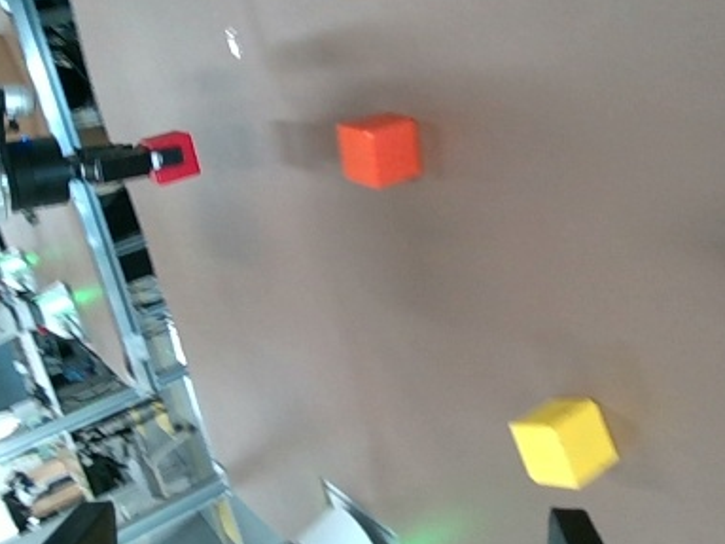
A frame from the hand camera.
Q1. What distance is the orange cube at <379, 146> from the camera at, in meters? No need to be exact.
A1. About 0.61 meters.

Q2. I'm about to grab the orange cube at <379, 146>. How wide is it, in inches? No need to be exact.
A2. Close to 3 inches.

